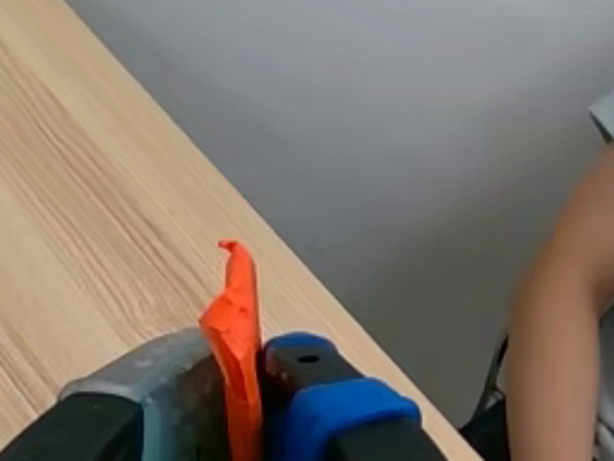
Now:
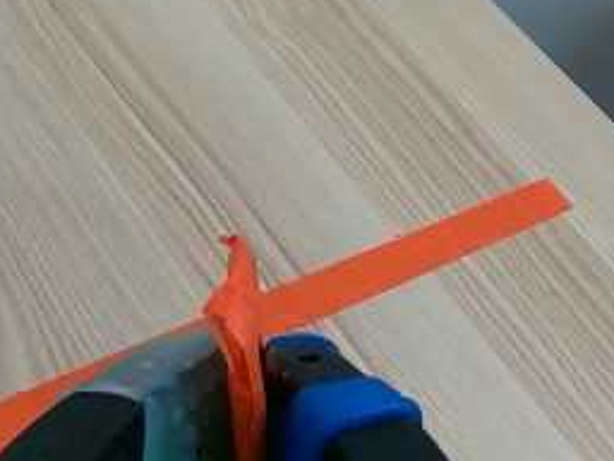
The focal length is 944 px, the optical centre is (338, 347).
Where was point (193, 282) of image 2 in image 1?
out of view
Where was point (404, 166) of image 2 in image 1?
hidden
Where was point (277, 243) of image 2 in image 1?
out of view
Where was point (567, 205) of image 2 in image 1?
out of view
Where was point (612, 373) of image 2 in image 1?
out of view
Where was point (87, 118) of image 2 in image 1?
out of view
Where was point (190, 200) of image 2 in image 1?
out of view
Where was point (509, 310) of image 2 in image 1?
out of view
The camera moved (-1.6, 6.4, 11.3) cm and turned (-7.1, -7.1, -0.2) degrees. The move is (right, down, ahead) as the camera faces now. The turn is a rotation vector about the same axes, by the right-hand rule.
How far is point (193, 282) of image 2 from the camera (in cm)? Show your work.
Match in image 1: out of view, so can't triangulate
Estimated depth ≈ 35.1 cm
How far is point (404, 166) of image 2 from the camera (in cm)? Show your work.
Match in image 1: hidden, so can't triangulate
Estimated depth ≈ 41.3 cm
